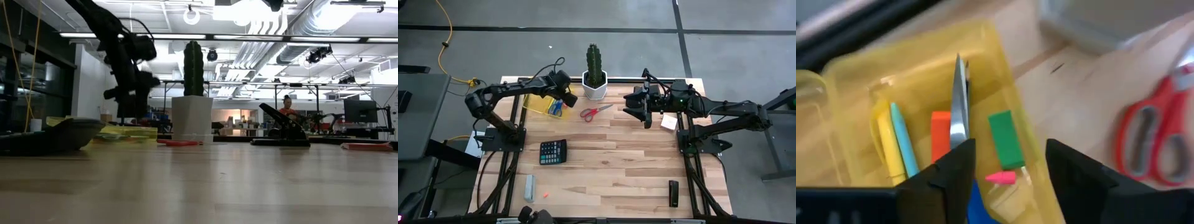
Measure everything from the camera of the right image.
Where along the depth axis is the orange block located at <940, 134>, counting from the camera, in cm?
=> 16.0
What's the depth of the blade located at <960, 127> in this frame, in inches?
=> 6.0
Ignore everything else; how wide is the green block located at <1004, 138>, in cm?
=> 1.9
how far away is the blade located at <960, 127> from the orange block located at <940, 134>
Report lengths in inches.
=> 0.8
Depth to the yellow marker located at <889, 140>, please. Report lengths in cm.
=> 15.7
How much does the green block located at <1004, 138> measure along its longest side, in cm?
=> 4.8
